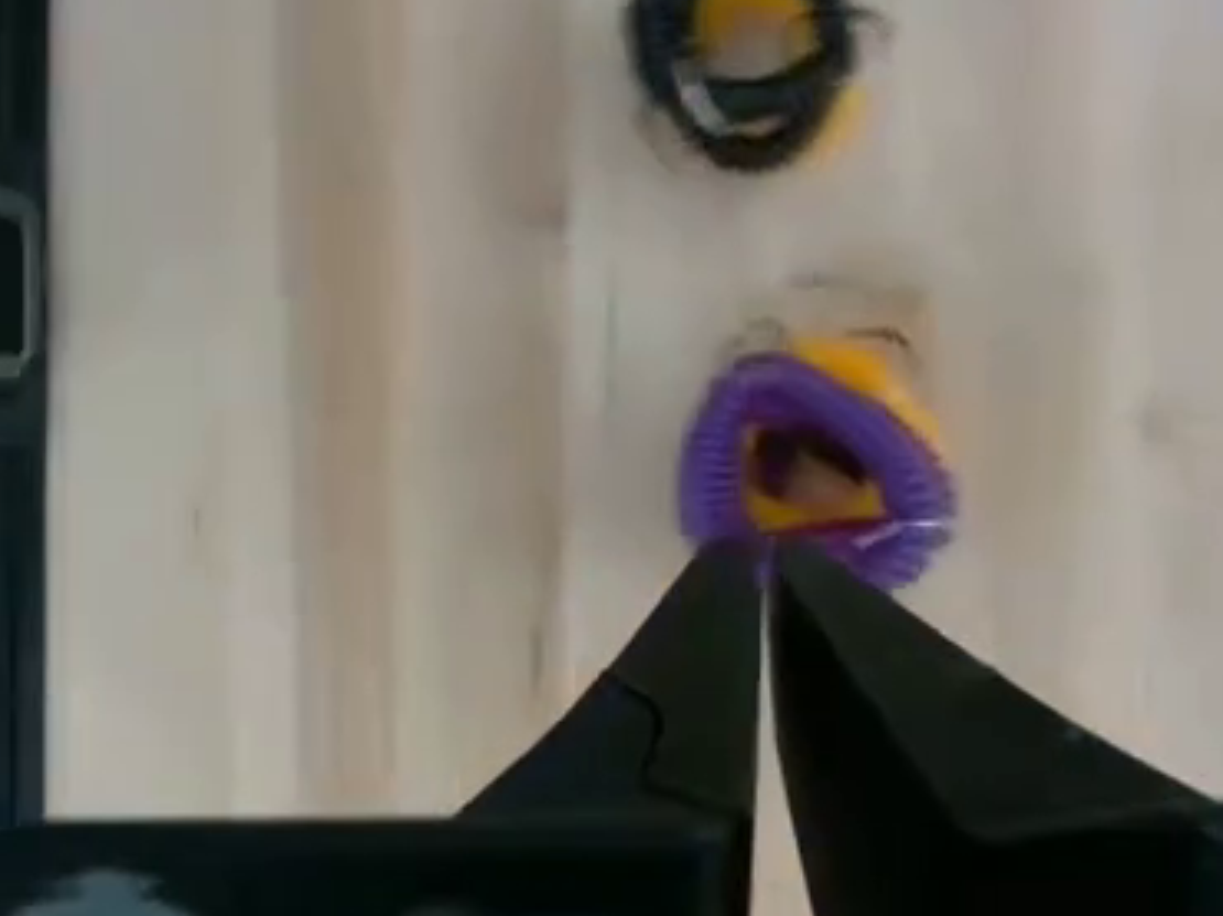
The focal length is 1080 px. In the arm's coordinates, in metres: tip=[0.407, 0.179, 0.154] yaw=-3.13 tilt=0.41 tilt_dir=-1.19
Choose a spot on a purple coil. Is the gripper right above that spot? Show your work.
Purple coil: pixel (771, 395)
Going straight down, the gripper lands at: (818, 510)
Offset right in the picture ≈ -0.011 m
Offset up in the picture ≈ 0.026 m
Picture right, in the arm's axes = (cos(yaw), sin(yaw)) = (cos(-3.13), sin(-3.13)) = (-1.000, -0.012)
Picture up, in the arm's axes = (-sin(yaw), cos(yaw)) = (0.012, -1.000)
Move = offset right × picture right + offset up × picture up = -0.011 × (-1.000, -0.012) + 0.026 × (0.012, -1.000) = (0.011, -0.026) m
Target = tip + move = (0.407, 0.179) + (0.011, -0.026) = (0.418, 0.153) m
Distance to move = √(0.011² + (-0.026)²) = 0.028 m
Lined up (within 0.02 m)? 0.028 ≥ 0.02, so no
